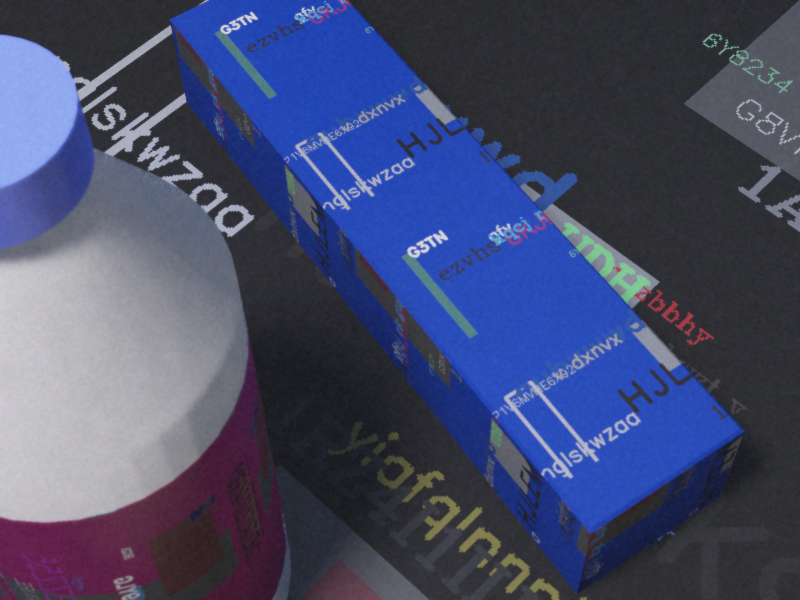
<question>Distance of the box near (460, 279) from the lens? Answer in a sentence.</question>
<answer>The range from the camera to the box near (460, 279) is 35.3 centimeters.</answer>
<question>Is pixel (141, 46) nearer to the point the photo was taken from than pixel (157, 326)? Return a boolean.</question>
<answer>false</answer>
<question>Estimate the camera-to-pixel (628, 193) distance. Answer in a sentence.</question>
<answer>Along the camera's viewing axis, pixel (628, 193) is 41.1 centimeters out.</answer>
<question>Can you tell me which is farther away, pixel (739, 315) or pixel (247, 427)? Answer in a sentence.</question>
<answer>For pixel (739, 315) versus pixel (247, 427), the deeper object is pixel (739, 315).</answer>
